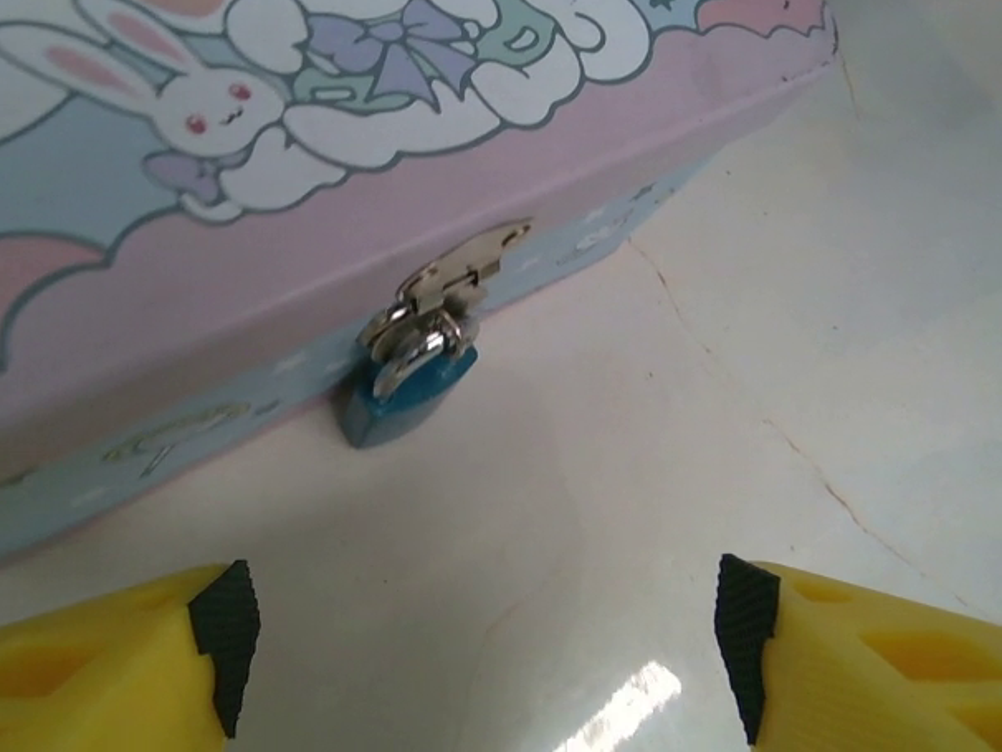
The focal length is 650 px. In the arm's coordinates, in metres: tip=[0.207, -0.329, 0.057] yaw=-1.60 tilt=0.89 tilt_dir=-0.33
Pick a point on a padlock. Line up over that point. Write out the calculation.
Padlock: pixel (410, 380)
Spot straight below the gripper: (413, 604)
Offset right in the image ≈ -0.008 m
Offset up in the image ≈ 0.038 m
Image right, in the arm's axes = (cos(yaw), sin(yaw)) = (cos(-1.60), sin(-1.60)) = (-0.029, -1.000)
Image up, in the arm's axes = (-sin(yaw), cos(yaw)) = (1.000, -0.029)
Move = offset right × image right + offset up × image up = -0.008 × (-0.029, -1.000) + 0.038 × (1.000, -0.029) = (0.038, 0.007) m
Target = tip + move = (0.207, -0.329) + (0.038, 0.007) = (0.245, -0.322) m
Distance to move = √(0.038² + 0.007²) = 0.039 m
Already lined up (within 0.02 m)? 0.039 ≥ 0.02, so no
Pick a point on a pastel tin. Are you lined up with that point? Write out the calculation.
Pastel tin: pixel (276, 142)
Spot straight below the gripper: (413, 604)
Offset right in the image ≈ -0.035 m
Offset up in the image ≈ 0.046 m
Image right, in the arm's axes = (cos(yaw), sin(yaw)) = (cos(-1.60), sin(-1.60)) = (-0.029, -1.000)
Image up, in the arm's axes = (-sin(yaw), cos(yaw)) = (1.000, -0.029)
Move = offset right × image right + offset up × image up = -0.035 × (-0.029, -1.000) + 0.046 × (1.000, -0.029) = (0.047, 0.034) m
Target = tip + move = (0.207, -0.329) + (0.047, 0.034) = (0.254, -0.295) m
Distance to move = √(0.047² + 0.034²) = 0.058 m
Lined up (within 0.02 m)? 0.058 ≥ 0.02, so no
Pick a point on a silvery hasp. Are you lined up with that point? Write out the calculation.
Silvery hasp: pixel (465, 266)
Spot straight below the gripper: (413, 604)
Offset right in the image ≈ -0.007 m, after correcting for the viewing angle (in raw pixels, the point is right of the landing spot)
Offset up in the image ≈ 0.045 m
Image right, in the arm's axes = (cos(yaw), sin(yaw)) = (cos(-1.60), sin(-1.60)) = (-0.029, -1.000)
Image up, in the arm's axes = (-sin(yaw), cos(yaw)) = (1.000, -0.029)
Move = offset right × image right + offset up × image up = -0.007 × (-0.029, -1.000) + 0.045 × (1.000, -0.029) = (0.045, 0.006) m
Target = tip + move = (0.207, -0.329) + (0.045, 0.006) = (0.252, -0.323) m
Distance to move = √(0.045² + 0.006²) = 0.045 m
Lined up (within 0.02 m)? 0.045 ≥ 0.02, so no
